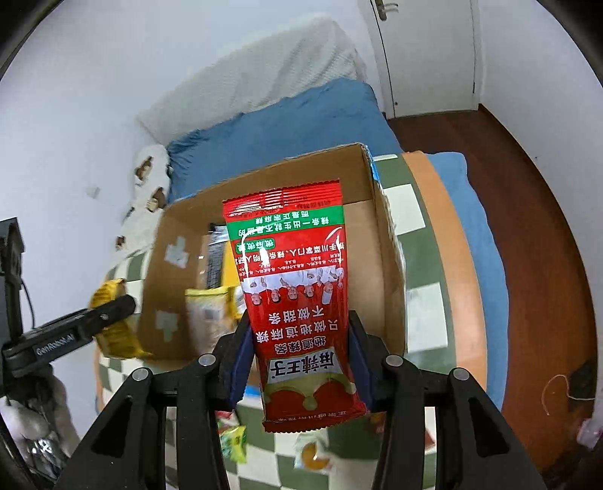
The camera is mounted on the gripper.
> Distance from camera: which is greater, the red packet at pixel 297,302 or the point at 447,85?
The point at 447,85
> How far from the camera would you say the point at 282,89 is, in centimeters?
121.6 centimeters
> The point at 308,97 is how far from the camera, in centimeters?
113.1 centimeters
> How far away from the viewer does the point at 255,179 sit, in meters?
0.289 meters
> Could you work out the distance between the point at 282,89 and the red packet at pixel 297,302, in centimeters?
156.2 centimeters
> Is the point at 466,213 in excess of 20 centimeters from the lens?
Yes
